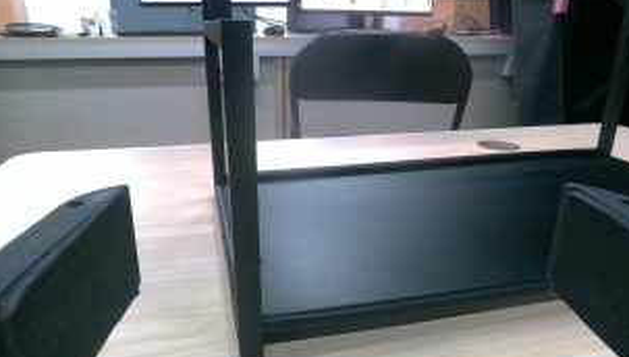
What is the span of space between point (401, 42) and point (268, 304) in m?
0.94

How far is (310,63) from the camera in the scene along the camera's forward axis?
1.13 m

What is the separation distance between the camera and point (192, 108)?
5.107 ft

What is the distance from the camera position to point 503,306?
29.3cm

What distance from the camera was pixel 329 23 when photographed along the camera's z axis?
6.555ft

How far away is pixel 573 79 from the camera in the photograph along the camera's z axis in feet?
5.11

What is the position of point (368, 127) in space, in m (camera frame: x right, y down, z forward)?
(0.200, -0.190, 1.700)

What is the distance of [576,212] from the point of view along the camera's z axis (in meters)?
0.09

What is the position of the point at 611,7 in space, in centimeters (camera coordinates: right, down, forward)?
(91.3, -52.8, 140.7)

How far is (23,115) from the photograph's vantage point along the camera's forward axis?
1.41 metres

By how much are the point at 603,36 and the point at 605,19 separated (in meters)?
0.05

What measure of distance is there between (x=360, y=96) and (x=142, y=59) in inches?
30.24

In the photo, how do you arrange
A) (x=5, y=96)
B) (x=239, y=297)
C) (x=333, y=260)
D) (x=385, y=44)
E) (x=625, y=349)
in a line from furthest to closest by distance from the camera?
(x=5, y=96) → (x=385, y=44) → (x=333, y=260) → (x=239, y=297) → (x=625, y=349)

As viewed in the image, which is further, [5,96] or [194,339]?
[5,96]

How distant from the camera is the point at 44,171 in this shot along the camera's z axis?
55.6cm

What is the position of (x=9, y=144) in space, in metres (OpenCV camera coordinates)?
(-0.988, -0.111, 1.417)

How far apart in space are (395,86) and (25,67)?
1.13 meters

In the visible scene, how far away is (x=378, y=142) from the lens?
0.72m

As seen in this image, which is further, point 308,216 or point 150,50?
point 150,50

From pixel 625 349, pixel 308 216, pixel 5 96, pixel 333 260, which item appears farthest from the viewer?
pixel 5 96

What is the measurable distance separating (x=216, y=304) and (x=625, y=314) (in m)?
0.25

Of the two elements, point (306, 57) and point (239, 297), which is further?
point (306, 57)

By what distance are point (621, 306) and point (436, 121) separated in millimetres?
1762
